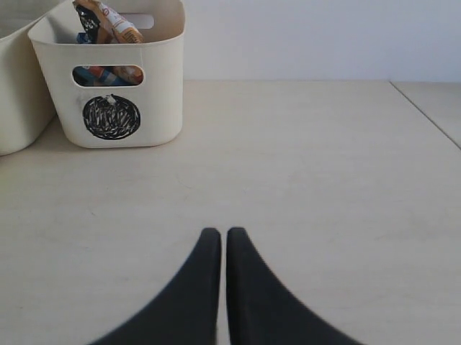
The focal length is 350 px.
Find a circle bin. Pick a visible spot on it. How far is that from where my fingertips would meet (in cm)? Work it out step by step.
Where the fingertips would meet: pixel (227, 251), depth: about 12.0 cm
Circle bin: pixel (162, 86), depth: about 42.7 cm
Forward = object depth - fingertip depth = 42.7 - 12.0 = 30.7 cm
Right of the fingertips: about -8.0 cm
Down from the fingertips: about -11.8 cm
Distance = sqrt(forward^2 + right^2 + down^2) = sqrt(30.7^2 + (-8.0)^2 + (-11.8)^2) = 33.8 cm
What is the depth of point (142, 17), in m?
0.596
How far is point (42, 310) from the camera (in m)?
0.285
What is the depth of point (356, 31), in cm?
63.0
